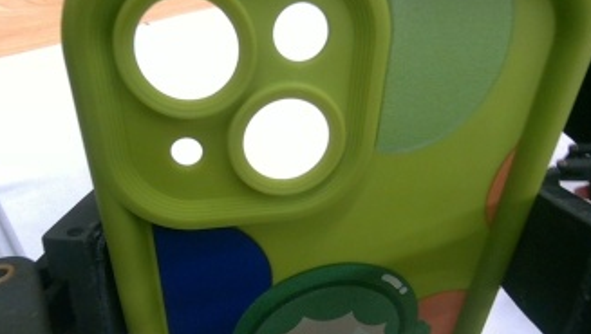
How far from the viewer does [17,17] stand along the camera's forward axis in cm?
35.6

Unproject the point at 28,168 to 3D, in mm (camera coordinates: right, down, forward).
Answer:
(-187, 1, 264)

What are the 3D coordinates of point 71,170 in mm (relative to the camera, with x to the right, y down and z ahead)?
(-162, 3, 275)

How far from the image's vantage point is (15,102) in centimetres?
28.9

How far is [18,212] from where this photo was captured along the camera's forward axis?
247 mm

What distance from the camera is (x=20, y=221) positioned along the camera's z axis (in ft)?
0.800

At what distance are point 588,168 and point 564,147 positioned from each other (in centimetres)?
20.6

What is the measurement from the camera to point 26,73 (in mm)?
307

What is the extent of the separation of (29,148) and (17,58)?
0.305 feet

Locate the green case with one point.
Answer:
(344, 183)

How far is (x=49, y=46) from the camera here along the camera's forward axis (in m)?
0.329

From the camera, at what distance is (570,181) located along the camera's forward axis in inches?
14.46

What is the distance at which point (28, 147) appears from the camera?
0.896 ft
